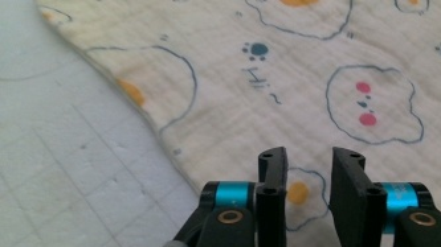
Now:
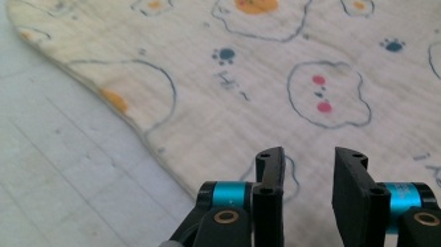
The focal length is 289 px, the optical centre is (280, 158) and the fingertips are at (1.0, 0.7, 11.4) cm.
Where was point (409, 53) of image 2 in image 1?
out of view
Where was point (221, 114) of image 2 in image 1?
[247, 115]
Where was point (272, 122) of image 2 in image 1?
[305, 131]
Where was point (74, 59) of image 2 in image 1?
[94, 45]
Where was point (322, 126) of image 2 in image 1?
[363, 141]
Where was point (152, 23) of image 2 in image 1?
[179, 8]
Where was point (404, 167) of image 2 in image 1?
out of view
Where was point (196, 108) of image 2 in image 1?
[218, 106]
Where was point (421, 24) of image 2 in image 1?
out of view
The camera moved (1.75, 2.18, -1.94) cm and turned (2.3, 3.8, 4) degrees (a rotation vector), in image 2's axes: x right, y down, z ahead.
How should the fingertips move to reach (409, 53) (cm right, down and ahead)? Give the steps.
Same point in image 1: out of view, so can't triangulate
Depth ≈ 20.2 cm
Right of the camera = (x − centre x) × depth ÷ focal length = (409 − 280) × 20.2 ÷ 289 = 9.0 cm
Down from the camera = (y − centre y) × depth ÷ focal length = (53 − 158) × 20.2 ÷ 289 = -7.3 cm
From the fingertips = (right, down, depth) − fingertips = (9.0, -7.3, 20.2) − (1.0, 0.7, 11.4) = (8.0, -8.0, 8.8) cm
Is that point where the fingertips would close? no
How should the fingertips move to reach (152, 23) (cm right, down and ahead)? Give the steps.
Same point in image 1: (179, 8)
Lens distortion: small
Corrected for the turn = (179, 8) rotated by (-2.3, -3.8, -4) degrees = (149, 27)
Parallax in y = 27 − 23 = 4 px, too small to triangulate
Depth ≈ 20.2 cm
Right of the camera ≈ -9.1 cm
Down from the camera ≈ -9.6 cm
From the fingertips = (right, down, depth) − fingertips = (-9.1, -9.6, 20.2) − (1.0, 0.7, 11.4) = (-10.1, -10.3, 8.8) cm
Is that point where the fingertips would close? no
